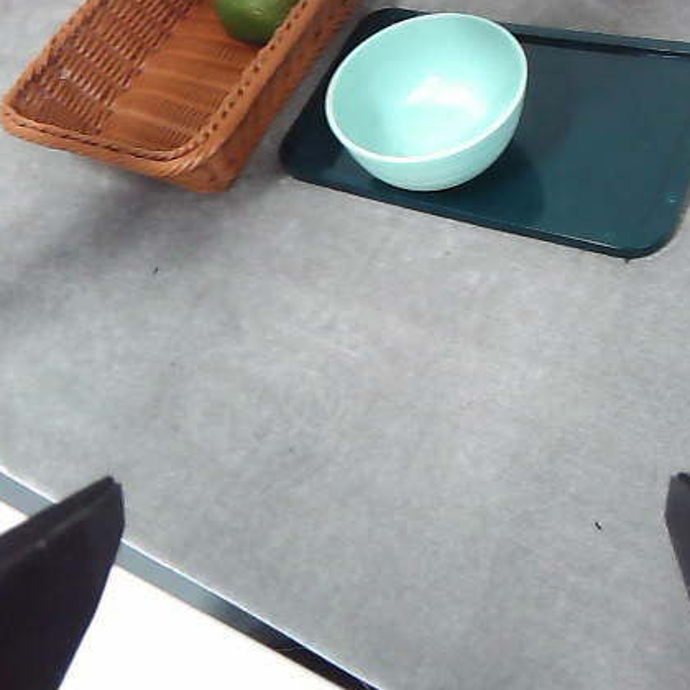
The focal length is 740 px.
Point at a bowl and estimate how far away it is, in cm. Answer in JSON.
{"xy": [427, 99], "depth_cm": 49.2}
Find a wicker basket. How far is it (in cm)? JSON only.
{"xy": [150, 79], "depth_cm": 58.3}
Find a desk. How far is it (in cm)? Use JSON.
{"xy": [431, 423], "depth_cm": 39.3}
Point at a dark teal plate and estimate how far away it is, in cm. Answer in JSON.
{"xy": [611, 142], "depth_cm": 45.3}
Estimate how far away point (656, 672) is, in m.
0.314
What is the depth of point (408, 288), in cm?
44.0
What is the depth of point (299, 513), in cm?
38.6
